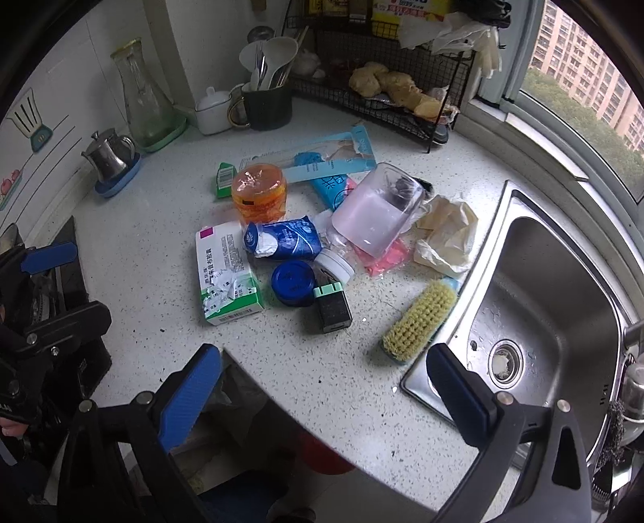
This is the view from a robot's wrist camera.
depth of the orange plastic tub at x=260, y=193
I'd say 0.236 m.
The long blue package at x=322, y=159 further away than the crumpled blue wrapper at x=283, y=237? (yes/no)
Yes.
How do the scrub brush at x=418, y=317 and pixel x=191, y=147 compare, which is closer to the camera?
The scrub brush at x=418, y=317 is closer to the camera.
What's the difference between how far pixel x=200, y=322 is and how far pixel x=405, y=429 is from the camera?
About 0.048 m further away.
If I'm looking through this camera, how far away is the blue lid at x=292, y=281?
The camera is 0.231 m from the blue lid at x=292, y=281.
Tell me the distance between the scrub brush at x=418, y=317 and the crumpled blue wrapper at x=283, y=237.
Best guess: 0.146 m.
